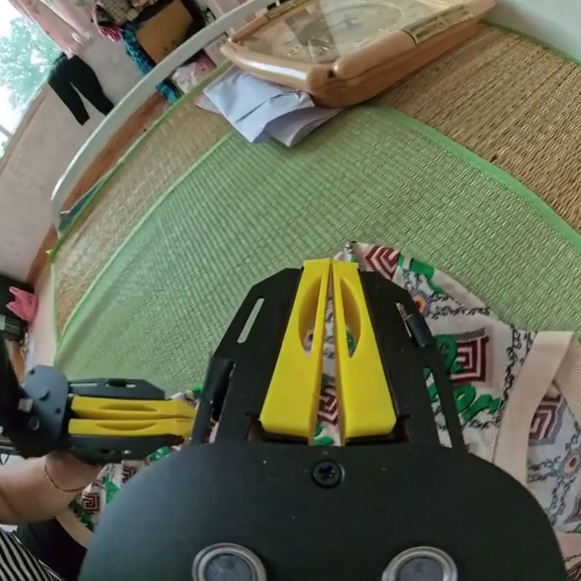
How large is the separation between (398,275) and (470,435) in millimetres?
147

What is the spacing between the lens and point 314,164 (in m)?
0.297

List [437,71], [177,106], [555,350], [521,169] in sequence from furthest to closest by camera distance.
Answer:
[177,106] > [437,71] > [521,169] > [555,350]

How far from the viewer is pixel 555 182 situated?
0.527 feet

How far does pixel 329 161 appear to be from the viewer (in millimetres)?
288

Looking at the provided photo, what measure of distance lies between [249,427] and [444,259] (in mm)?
213

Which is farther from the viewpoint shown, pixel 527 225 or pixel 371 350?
pixel 527 225

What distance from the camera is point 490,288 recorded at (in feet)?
0.594

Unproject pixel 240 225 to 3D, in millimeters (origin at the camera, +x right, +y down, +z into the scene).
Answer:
(-64, -80, 325)

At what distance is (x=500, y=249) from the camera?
0.181m

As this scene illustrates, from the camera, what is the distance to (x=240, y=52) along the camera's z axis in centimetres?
34.5

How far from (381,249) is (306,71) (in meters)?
0.230

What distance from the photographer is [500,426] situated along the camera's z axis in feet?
0.487

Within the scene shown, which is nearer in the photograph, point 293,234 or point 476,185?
point 476,185

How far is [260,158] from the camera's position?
1.122 ft

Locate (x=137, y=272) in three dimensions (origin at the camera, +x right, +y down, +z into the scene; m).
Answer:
(-0.257, -0.026, 0.407)

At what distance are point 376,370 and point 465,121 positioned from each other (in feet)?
1.021

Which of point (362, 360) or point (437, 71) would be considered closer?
point (362, 360)

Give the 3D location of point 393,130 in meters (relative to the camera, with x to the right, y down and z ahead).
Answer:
(0.116, -0.187, 0.258)

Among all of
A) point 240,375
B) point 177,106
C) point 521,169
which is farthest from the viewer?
point 177,106

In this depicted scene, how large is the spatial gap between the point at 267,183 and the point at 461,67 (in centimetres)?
32.7

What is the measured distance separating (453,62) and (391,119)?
0.159 m

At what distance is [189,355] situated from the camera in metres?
0.313
